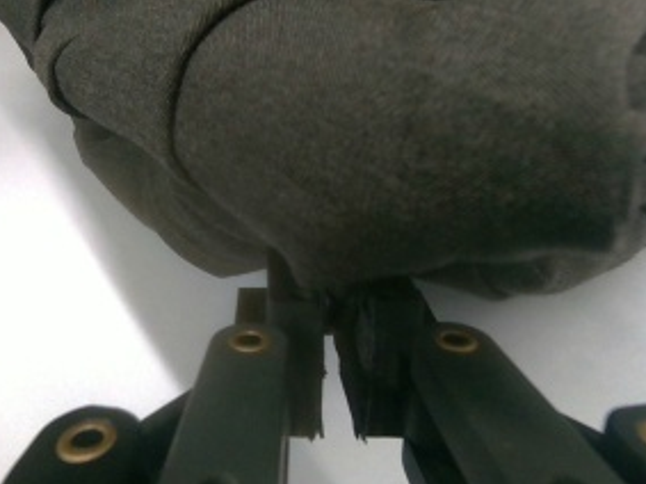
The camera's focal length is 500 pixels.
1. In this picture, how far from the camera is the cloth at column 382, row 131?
around 6.0 centimeters
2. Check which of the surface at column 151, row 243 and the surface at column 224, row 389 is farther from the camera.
the surface at column 151, row 243
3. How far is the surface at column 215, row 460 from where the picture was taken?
around 5.2 centimeters
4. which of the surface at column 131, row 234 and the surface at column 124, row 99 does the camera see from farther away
the surface at column 131, row 234
